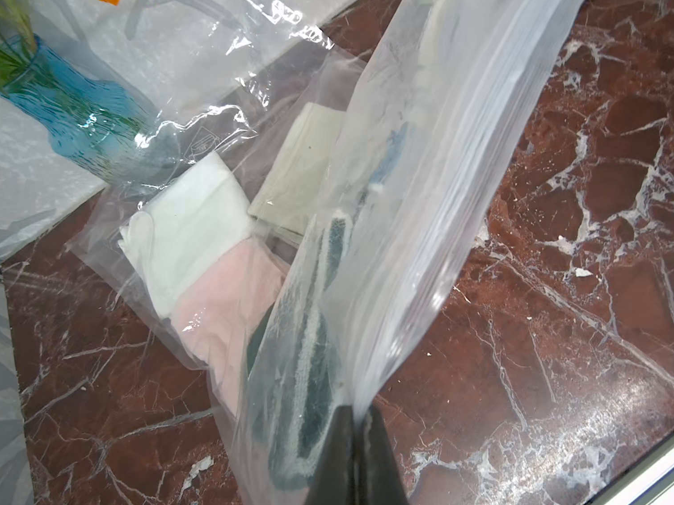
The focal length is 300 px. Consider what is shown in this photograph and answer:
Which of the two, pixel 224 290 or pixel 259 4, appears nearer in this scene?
pixel 224 290

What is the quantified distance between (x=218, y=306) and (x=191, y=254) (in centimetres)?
8.0

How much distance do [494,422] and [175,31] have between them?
2.143 ft

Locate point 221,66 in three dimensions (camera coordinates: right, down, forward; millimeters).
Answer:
(-196, -297, 526)

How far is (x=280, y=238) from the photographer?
405 millimetres

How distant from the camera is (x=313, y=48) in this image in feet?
1.718

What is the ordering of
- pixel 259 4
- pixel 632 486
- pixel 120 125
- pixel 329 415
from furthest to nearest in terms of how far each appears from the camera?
pixel 259 4
pixel 120 125
pixel 632 486
pixel 329 415

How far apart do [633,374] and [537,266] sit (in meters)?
0.130

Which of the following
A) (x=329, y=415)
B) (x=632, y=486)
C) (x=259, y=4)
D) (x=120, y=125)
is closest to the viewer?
(x=329, y=415)

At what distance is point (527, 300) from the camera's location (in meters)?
0.327

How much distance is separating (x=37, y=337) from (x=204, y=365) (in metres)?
0.305

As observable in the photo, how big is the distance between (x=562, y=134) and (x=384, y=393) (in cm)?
38.1

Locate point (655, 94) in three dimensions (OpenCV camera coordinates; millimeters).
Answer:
(409, -190, 353)

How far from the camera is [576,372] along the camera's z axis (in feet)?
0.970

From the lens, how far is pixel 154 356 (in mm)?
432

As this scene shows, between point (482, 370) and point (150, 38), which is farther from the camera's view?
point (150, 38)

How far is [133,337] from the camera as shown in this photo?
1.480 feet

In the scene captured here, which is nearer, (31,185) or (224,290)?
(224,290)

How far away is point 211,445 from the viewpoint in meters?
0.374

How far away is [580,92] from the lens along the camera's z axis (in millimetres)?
380

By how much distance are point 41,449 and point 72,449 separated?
0.052 meters

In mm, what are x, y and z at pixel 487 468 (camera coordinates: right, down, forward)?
(153, 204, 294)

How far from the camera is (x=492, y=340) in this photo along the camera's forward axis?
324 mm
